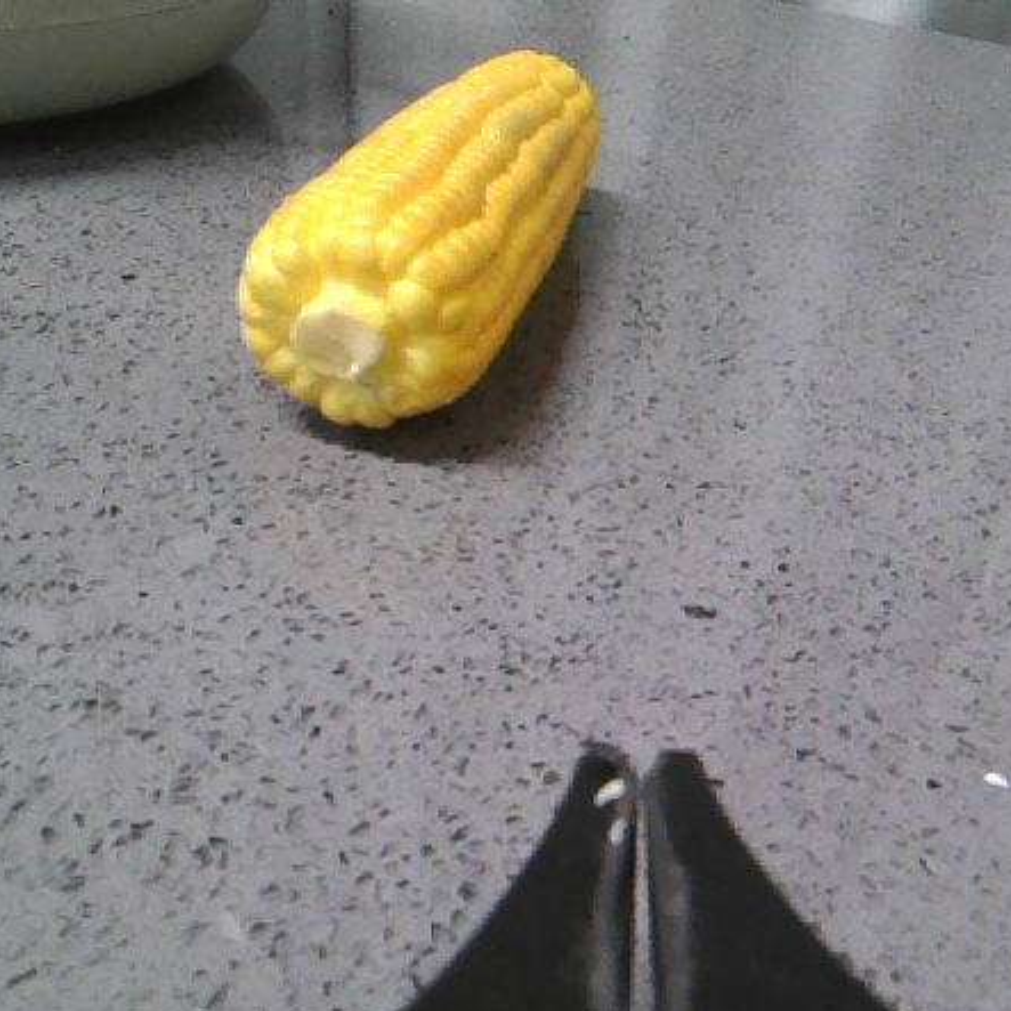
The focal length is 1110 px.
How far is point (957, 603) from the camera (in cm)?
21.3
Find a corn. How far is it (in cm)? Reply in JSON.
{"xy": [391, 275], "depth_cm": 20.1}
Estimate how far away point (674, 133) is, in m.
0.407
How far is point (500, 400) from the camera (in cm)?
24.7
